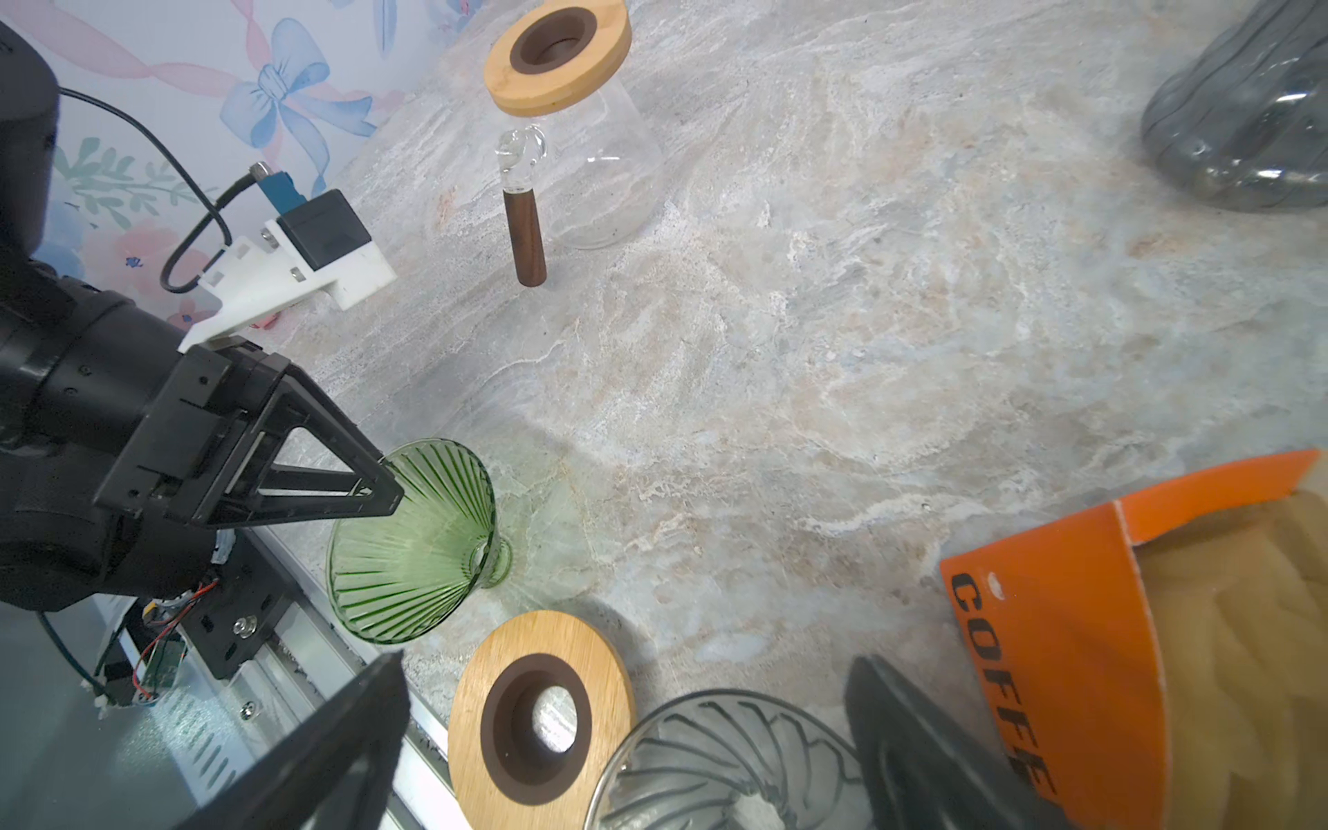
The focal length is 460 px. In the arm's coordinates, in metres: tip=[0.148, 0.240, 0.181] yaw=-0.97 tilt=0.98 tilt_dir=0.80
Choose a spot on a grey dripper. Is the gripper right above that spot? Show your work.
Grey dripper: pixel (718, 761)
Where the gripper would land: (720, 676)
Gap right in the image ≈ 0.005 m
Gap up in the image ≈ -0.024 m
Image right, in the arm's axes = (cos(yaw), sin(yaw)) = (cos(-0.97), sin(-0.97)) = (0.565, -0.825)
Image up, in the arm's axes = (-sin(yaw), cos(yaw)) = (0.825, 0.565)
Move = gap right × image right + gap up × image up = 0.005 × (0.565, -0.825) + (-0.024) × (0.825, 0.565) = (-0.017, -0.018) m
New position = tip + move = (0.148, 0.240) + (-0.017, -0.018) = (0.131, 0.222) m
Distance to move = √((-0.017)² + (-0.018)²) = 0.025 m
Lined up (within 0.02 m)? 0.025 ≥ 0.02, so no
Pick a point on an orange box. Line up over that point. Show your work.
Orange box: pixel (1041, 631)
Where the gripper would land: (720, 676)
Gap right in the image ≈ 0.119 m
Gap up in the image ≈ 0.013 m
Image right, in the arm's axes = (cos(yaw), sin(yaw)) = (cos(-0.97), sin(-0.97)) = (0.565, -0.825)
Image up, in the arm's axes = (-sin(yaw), cos(yaw)) = (0.825, 0.565)
Move = gap right × image right + gap up × image up = 0.119 × (0.565, -0.825) + 0.013 × (0.825, 0.565) = (0.078, -0.091) m
New position = tip + move = (0.148, 0.240) + (0.078, -0.091) = (0.226, 0.149) m
Distance to move = √(0.078² + (-0.091)²) = 0.120 m
Lined up already (within 0.02 m)? 0.120 ≥ 0.02, so no
